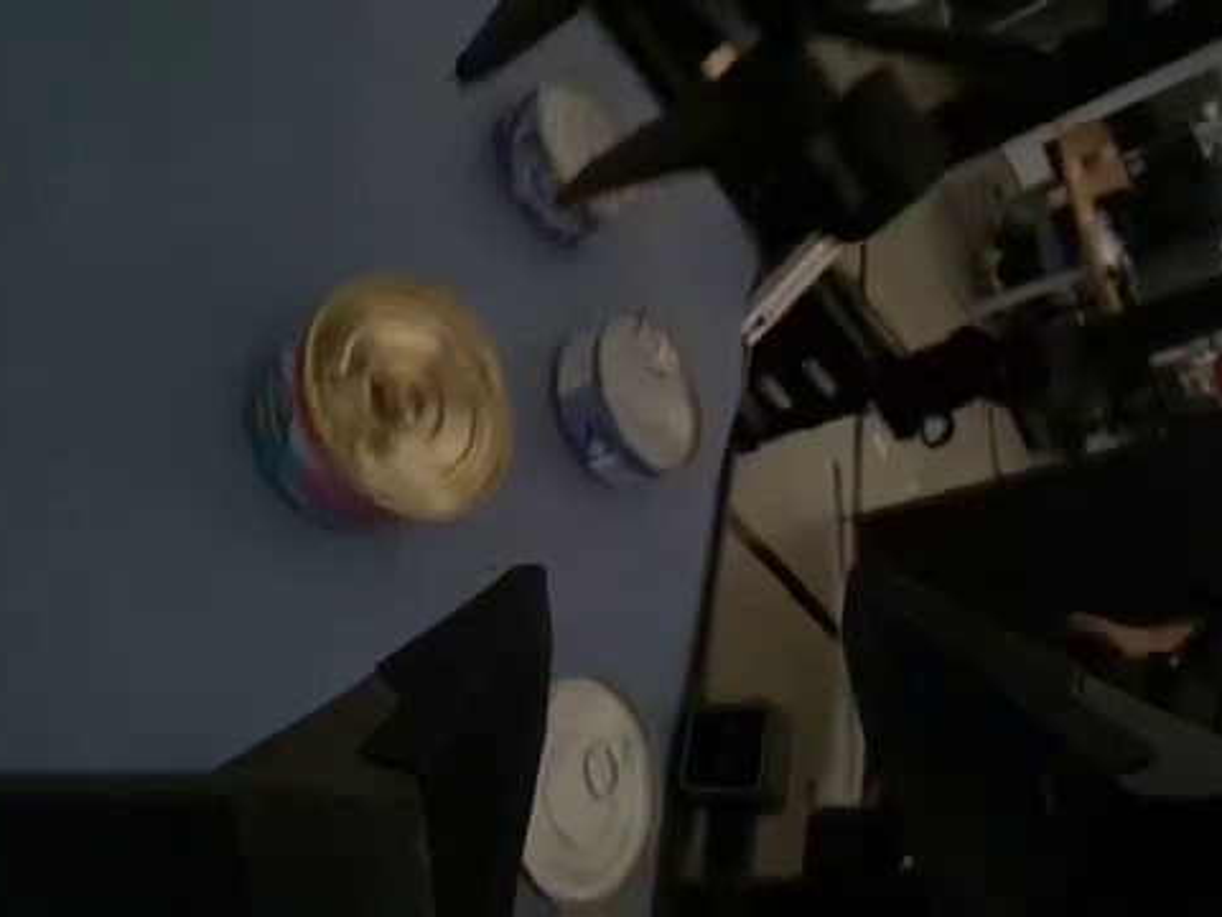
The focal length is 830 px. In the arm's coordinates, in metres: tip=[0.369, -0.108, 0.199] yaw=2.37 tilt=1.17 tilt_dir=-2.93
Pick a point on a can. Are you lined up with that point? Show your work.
Can: at (378, 406)
Going straight down, the gripper lands at: (68, 766)
Error right in the image ≈ 0.036 m
Error up in the image ≈ 0.109 m
Image right, in the arm's axes = (cos(yaw), sin(yaw)) = (cos(2.37), sin(2.37)) = (-0.717, 0.697)
Image up, in the arm's axes = (-sin(yaw), cos(yaw)) = (-0.697, -0.717)
Move = error right · image right + error up · image up = 0.036 · (-0.717, 0.697) + 0.109 · (-0.697, -0.717) = (-0.102, -0.053) m
New position = tip + move = (0.369, -0.108) + (-0.102, -0.053) = (0.267, -0.161) m
Length of the move = √((-0.102)² + (-0.053)²) = 0.115 m
Lined up (within 0.02 m)? 0.115 ≥ 0.02, so no
